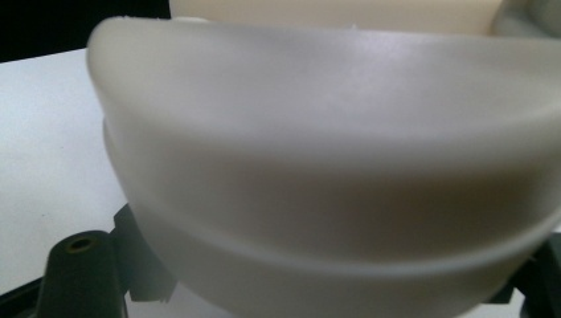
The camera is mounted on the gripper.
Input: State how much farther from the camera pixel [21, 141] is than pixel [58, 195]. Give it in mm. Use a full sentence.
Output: Pixel [21, 141] is more remote from the camera than pixel [58, 195] by 39 mm.
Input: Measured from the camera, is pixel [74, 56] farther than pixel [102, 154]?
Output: Yep
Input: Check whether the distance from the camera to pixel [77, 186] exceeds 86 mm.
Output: Yep
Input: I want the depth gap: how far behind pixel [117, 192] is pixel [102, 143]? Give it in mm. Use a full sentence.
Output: Pixel [102, 143] sits deeper in the scene than pixel [117, 192], by 37 mm.
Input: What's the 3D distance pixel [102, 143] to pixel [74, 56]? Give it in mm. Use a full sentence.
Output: Pixel [74, 56] lies at a distance from pixel [102, 143] of about 216 mm.
